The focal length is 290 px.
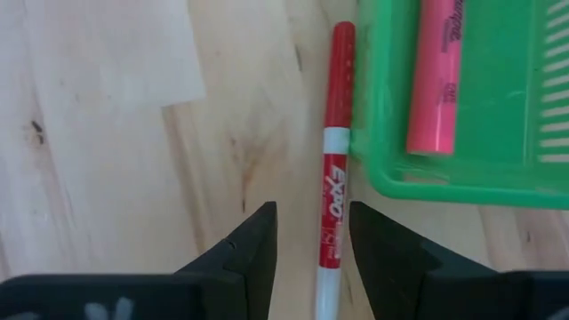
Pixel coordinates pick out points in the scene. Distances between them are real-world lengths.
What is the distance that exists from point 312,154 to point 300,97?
27 millimetres

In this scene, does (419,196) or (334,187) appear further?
(334,187)

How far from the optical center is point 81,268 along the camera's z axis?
0.121m

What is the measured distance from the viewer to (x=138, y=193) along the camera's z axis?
125 mm

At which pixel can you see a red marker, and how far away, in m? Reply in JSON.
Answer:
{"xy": [335, 188], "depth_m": 0.123}

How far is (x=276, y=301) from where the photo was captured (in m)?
0.128

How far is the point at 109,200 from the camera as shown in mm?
124

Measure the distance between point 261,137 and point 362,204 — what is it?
54 mm

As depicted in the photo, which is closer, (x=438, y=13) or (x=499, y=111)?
(x=438, y=13)

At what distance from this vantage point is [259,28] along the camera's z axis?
13.2cm

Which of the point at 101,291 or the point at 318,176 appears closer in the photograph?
the point at 101,291

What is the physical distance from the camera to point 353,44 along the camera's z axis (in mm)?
128

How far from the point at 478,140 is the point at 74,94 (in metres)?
0.186

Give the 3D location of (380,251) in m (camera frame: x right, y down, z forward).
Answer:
(0.026, 0.024, 0.078)

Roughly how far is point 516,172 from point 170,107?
0.162 meters

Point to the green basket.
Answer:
[462, 179]

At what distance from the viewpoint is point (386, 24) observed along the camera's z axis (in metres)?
0.078

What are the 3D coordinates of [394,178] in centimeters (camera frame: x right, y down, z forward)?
(2.9, 0.4, 7.8)

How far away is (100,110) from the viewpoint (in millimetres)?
125
